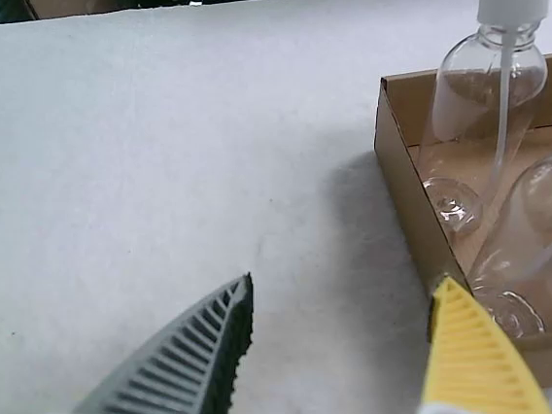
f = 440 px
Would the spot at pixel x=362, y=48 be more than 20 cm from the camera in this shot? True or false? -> True
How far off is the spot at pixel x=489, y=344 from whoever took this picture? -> The depth is 10.1 cm.
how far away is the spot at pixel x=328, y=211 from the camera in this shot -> Around 27.4 cm.
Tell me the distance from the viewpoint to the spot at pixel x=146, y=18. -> Maybe 45.2 cm.
